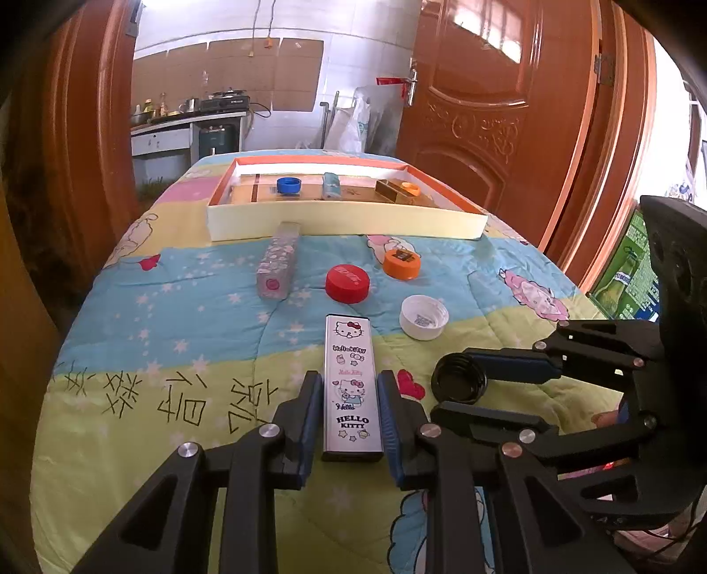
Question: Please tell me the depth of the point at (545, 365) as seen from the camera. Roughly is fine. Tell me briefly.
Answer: The distance between the lens and the point at (545, 365) is 11 centimeters.

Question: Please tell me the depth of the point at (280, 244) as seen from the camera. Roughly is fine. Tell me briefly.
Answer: The distance between the lens and the point at (280, 244) is 19 centimeters.

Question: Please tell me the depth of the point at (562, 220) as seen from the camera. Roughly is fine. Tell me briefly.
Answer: The distance between the lens and the point at (562, 220) is 51 centimeters.

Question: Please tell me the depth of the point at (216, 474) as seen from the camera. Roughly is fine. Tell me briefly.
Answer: The distance between the lens and the point at (216, 474) is 6 centimeters.

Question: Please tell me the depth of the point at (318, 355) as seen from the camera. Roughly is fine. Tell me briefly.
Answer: The distance between the lens and the point at (318, 355) is 14 centimeters.

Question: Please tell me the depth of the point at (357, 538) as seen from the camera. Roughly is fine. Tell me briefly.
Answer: The distance between the lens and the point at (357, 538) is 8 centimeters.

